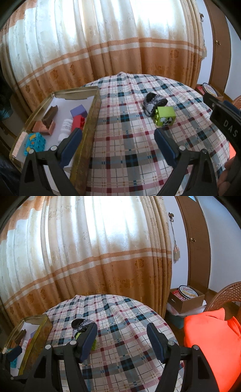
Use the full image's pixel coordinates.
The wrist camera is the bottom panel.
Q: Which is nearer to us in this shot, the blue biscuit tin near (x=187, y=292) or the roll near (x=80, y=324)?
A: the roll
Q: Say whether the point at (x=125, y=299) sits closer to the lens than the point at (x=76, y=266) does.
A: yes
Q: how far the roll near (x=80, y=324) from the blue biscuit tin near (x=187, y=292)
Report lengths in cm.
A: about 100.2 centimetres
Q: the depth at the point at (x=134, y=313)? Report lengths in cm.
A: about 26.5 centimetres
Q: Which of the point at (x=184, y=344) or the point at (x=92, y=375) is the shorter distance from the camera?
A: the point at (x=92, y=375)
Q: The point at (x=96, y=236) is it farther from camera than the point at (x=48, y=342)?
A: yes
Q: Tell me how far it is between the point at (x=92, y=375) and the point at (x=96, y=236). Report lengths in cm.
A: about 67.4 centimetres
Q: Give the 3D distance separating the point at (x=125, y=299) and the point at (x=76, y=266). Report lengths in cm.
A: about 39.5 centimetres
